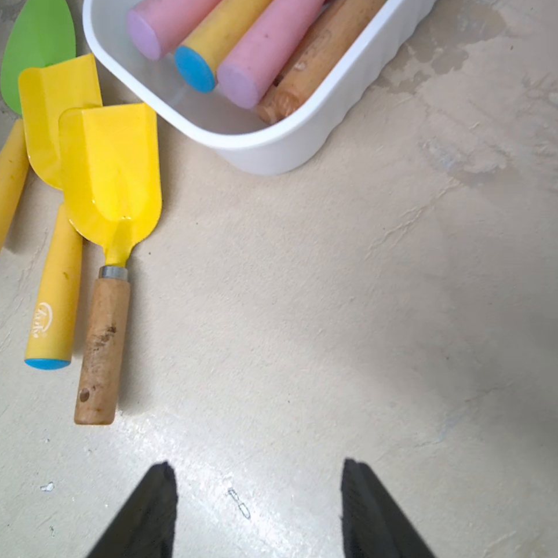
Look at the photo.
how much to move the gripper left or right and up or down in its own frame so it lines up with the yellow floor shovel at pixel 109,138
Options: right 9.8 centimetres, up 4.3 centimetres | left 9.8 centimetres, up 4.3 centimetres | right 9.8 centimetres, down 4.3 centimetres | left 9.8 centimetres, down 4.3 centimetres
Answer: left 9.8 centimetres, up 4.3 centimetres
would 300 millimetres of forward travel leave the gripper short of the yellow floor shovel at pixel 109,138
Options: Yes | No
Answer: No
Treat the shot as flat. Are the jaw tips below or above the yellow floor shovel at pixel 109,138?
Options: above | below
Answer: below
